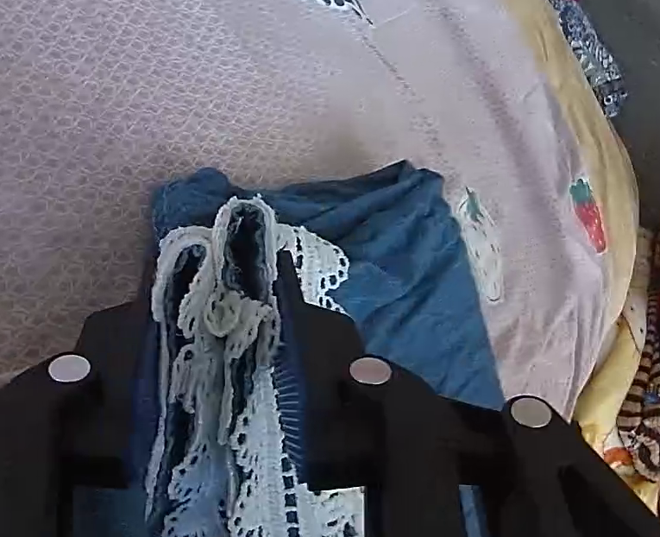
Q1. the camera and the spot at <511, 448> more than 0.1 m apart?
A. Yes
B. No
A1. B. No

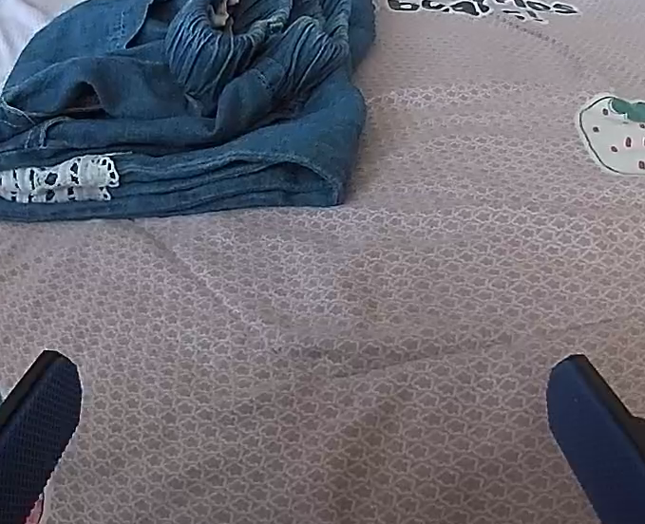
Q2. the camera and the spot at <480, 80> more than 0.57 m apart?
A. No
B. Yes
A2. A. No

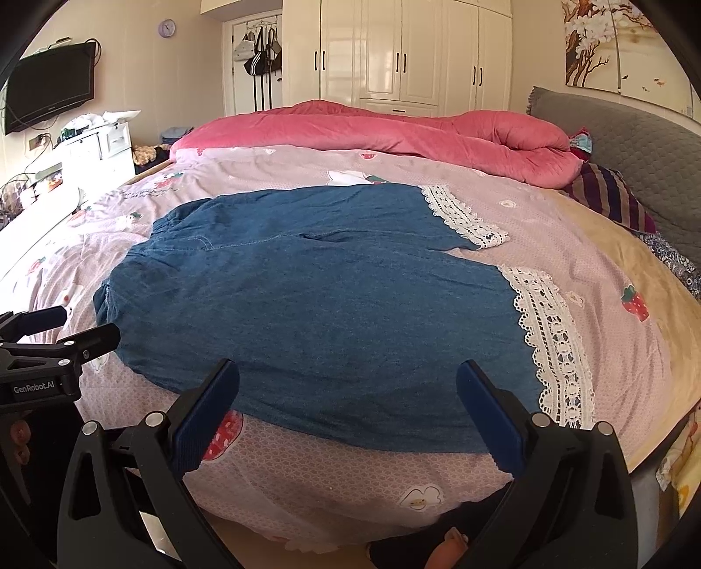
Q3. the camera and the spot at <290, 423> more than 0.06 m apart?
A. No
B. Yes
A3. B. Yes

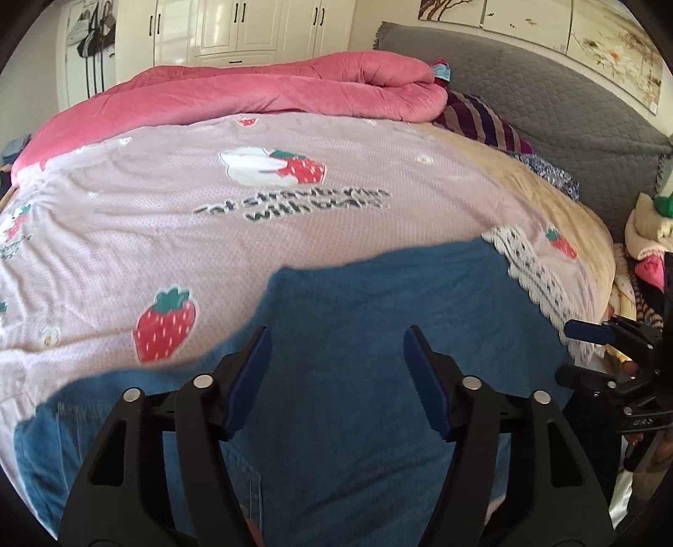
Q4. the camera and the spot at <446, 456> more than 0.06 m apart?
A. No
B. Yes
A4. B. Yes

